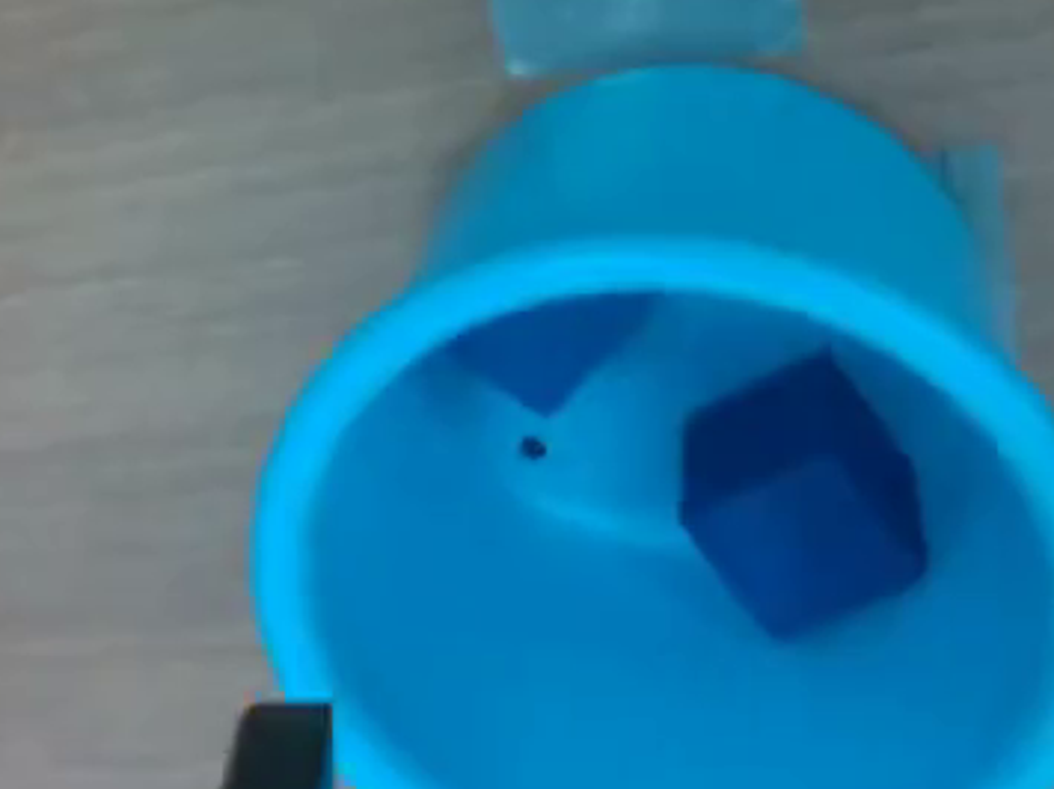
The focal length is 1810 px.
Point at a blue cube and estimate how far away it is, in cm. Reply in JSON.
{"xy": [803, 508], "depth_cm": 25.3}
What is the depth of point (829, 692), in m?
0.249
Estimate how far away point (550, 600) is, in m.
0.273
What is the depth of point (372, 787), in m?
0.232
